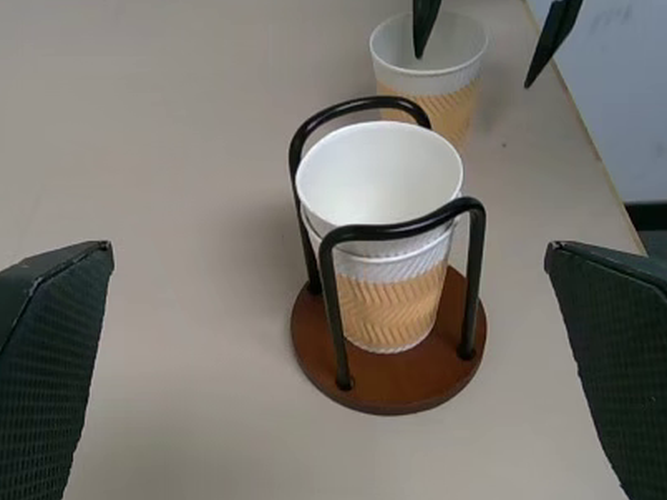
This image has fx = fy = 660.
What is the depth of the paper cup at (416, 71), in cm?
40.0
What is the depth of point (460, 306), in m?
0.339
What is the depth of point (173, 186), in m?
0.449
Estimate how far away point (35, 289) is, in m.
0.076
